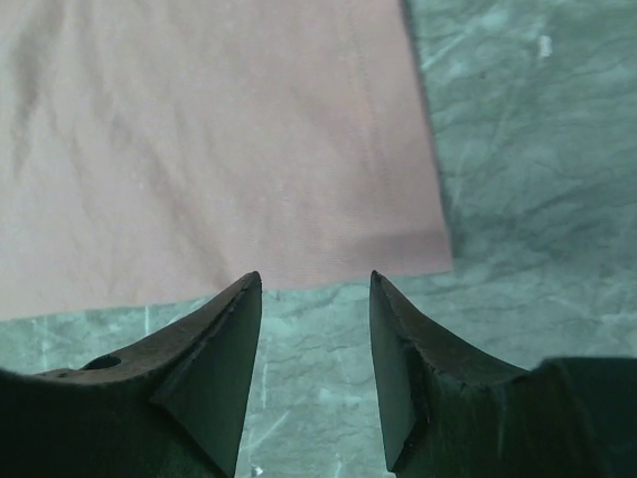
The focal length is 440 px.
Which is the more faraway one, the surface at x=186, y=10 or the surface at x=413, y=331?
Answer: the surface at x=186, y=10
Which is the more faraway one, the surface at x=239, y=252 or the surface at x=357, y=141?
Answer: the surface at x=239, y=252
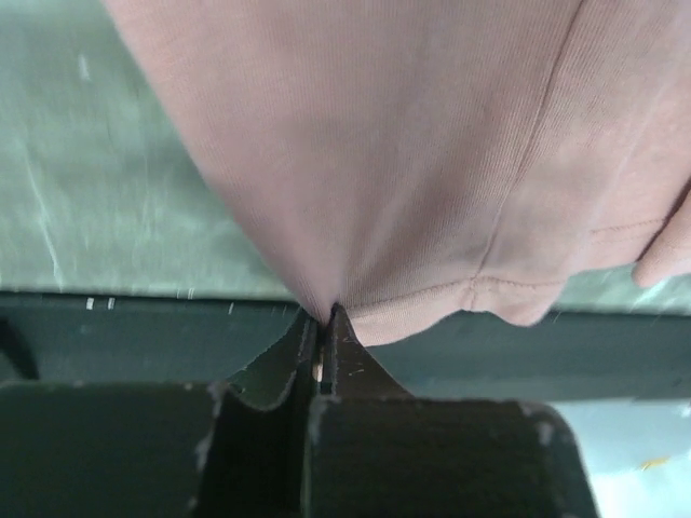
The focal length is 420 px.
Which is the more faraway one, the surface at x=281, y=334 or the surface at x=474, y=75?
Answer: the surface at x=281, y=334
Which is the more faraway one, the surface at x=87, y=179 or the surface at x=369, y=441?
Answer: the surface at x=87, y=179
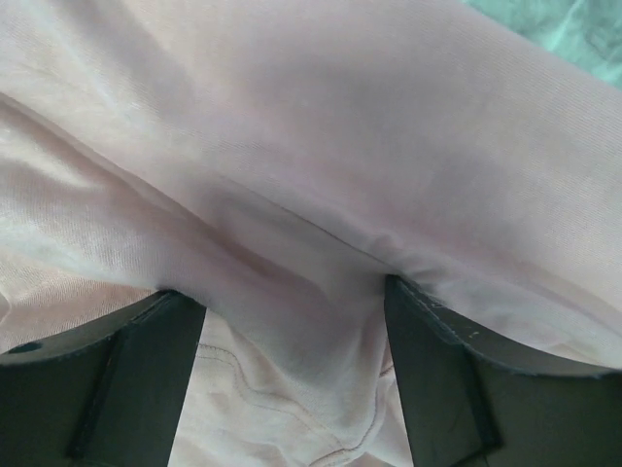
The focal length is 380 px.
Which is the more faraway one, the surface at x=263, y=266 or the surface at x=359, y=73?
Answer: the surface at x=263, y=266
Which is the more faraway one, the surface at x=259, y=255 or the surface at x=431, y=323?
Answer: the surface at x=259, y=255
